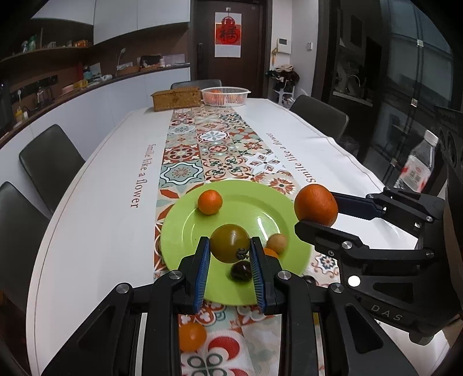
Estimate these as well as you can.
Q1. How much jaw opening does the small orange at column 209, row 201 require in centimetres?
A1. 3.7 cm

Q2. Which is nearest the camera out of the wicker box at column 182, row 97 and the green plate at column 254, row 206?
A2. the green plate

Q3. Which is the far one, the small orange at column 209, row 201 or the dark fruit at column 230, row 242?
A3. the small orange

